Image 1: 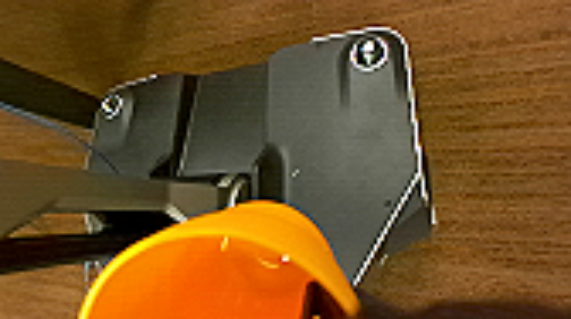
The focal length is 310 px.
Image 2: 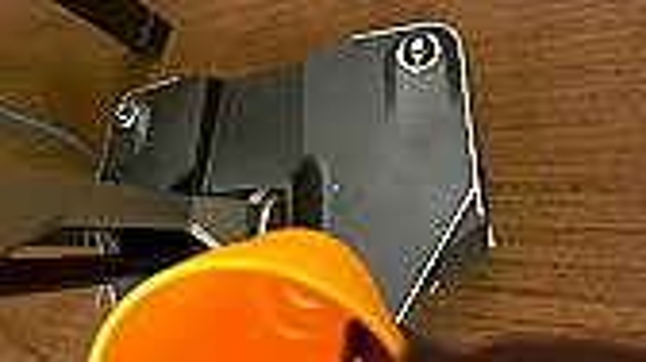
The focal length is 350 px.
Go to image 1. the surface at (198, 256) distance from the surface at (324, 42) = 45.3 cm
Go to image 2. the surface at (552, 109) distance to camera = 53.3 cm
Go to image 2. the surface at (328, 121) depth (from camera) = 49.6 cm
